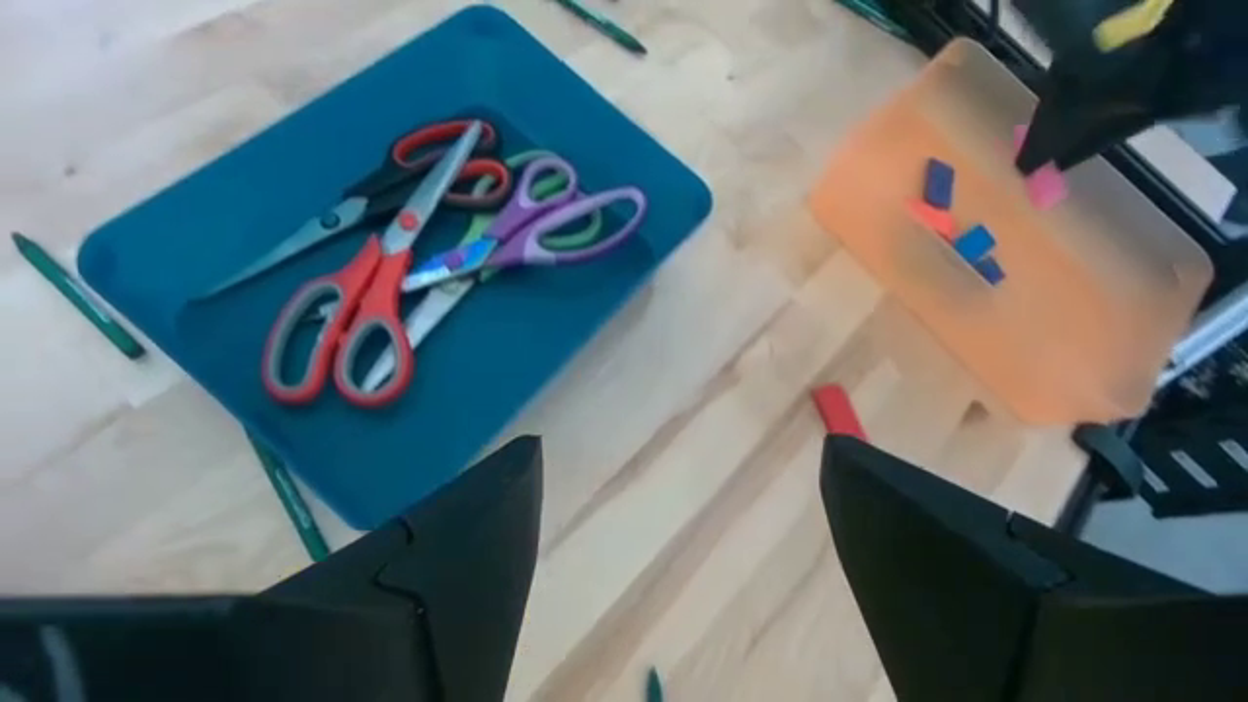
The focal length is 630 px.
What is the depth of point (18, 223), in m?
0.317
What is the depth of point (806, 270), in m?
0.442
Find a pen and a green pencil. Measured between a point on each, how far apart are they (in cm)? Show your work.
Pen: pixel (32, 252), depth ≈ 31.2 cm
Green pencil: pixel (275, 468), depth ≈ 30.7 cm
Offset in the image plane ≈ 16.4 cm
Depth offset = 31.2 − 30.7 = 0.5 cm
Distance = √(offset in the image plane² + depth offset²) = √(16.4² + 0.5²) = 16.4 cm
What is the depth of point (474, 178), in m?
0.386
